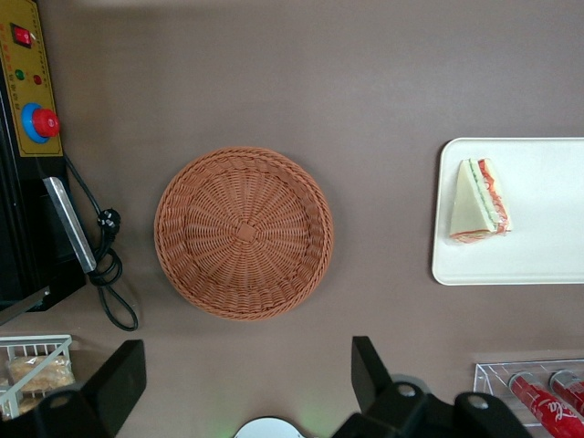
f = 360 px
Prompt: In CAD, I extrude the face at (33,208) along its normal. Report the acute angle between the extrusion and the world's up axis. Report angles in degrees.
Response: 89

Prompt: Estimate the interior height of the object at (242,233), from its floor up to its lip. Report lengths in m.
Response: 0.05

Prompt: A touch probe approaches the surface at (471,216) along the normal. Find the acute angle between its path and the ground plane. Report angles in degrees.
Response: 2

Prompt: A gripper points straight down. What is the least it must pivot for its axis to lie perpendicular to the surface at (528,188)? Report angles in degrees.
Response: 0

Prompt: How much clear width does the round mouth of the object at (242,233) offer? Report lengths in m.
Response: 0.27

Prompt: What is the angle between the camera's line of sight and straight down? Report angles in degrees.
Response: 11

